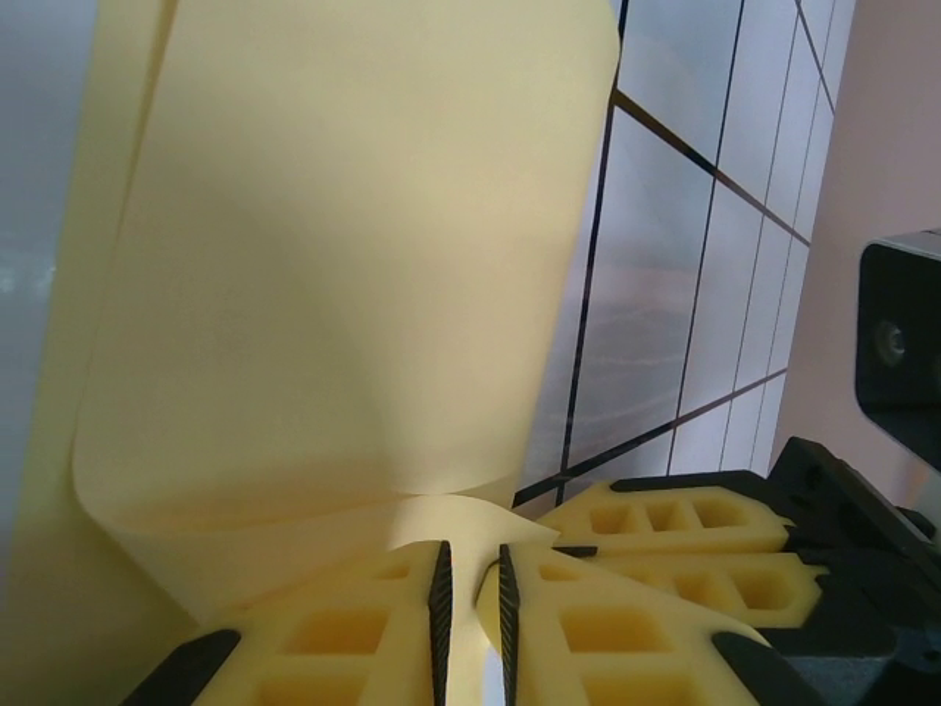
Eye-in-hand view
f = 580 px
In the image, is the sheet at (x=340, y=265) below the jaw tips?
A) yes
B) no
B) no
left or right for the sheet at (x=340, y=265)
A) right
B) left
B) left
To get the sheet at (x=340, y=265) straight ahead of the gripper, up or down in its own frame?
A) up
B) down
A) up
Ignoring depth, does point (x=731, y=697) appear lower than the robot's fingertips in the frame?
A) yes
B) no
A) yes
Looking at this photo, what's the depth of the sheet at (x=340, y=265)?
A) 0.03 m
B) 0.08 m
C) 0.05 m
B) 0.08 m
